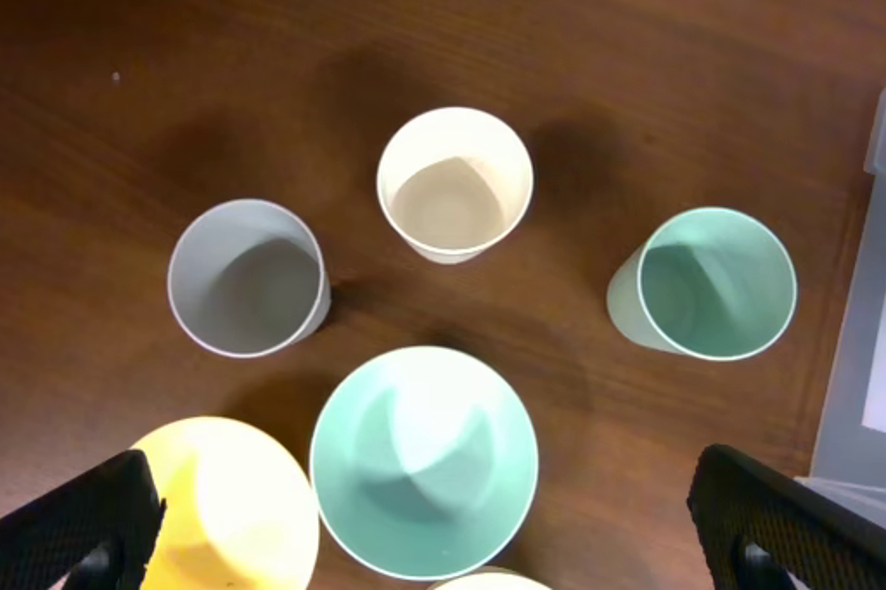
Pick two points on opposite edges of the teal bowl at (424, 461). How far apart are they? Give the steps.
Actual size ≈ 12.1 cm
Edges: (310, 463), (537, 463)
Size in the image = 537 - 310 = 227 px
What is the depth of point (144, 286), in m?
0.360
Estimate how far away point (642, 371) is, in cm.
35.0
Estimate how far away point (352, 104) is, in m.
0.380
